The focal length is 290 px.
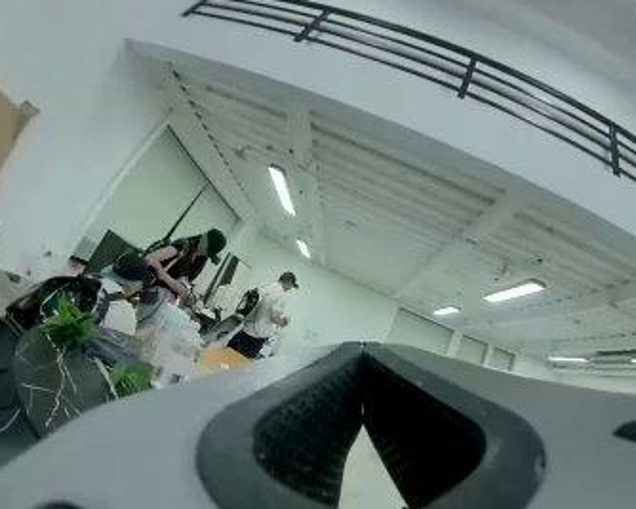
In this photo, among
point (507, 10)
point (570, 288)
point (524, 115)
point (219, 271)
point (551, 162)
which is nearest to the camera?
point (551, 162)

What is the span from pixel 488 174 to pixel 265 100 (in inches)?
83.73

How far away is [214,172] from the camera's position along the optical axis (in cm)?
484.6

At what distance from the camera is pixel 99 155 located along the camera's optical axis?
272.0 cm

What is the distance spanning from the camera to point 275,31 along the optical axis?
2.203 m

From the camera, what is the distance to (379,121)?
5.670ft

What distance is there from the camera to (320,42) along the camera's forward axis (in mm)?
2114

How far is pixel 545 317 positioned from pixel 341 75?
4.347m

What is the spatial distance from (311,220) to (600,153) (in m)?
4.067

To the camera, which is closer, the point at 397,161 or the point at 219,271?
the point at 397,161

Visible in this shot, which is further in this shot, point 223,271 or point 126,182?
point 223,271

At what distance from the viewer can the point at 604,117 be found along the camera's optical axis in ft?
5.600

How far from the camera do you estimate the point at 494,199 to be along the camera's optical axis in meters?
2.161

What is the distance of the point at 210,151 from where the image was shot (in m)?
4.331

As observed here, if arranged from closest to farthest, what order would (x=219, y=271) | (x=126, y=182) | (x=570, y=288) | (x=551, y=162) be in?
(x=551, y=162) → (x=570, y=288) → (x=126, y=182) → (x=219, y=271)

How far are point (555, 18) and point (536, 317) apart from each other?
13.829 ft

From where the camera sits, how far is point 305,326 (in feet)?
20.234

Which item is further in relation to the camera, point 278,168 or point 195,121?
point 195,121

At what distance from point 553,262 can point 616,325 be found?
2122 millimetres

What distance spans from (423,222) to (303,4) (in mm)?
2745

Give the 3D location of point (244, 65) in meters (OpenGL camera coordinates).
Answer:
(-0.604, 1.412, -1.902)

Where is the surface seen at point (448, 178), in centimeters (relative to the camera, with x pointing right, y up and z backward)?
(111.6, 63.8, -223.8)

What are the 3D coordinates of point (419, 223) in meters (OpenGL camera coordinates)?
(1.191, 0.341, -3.218)
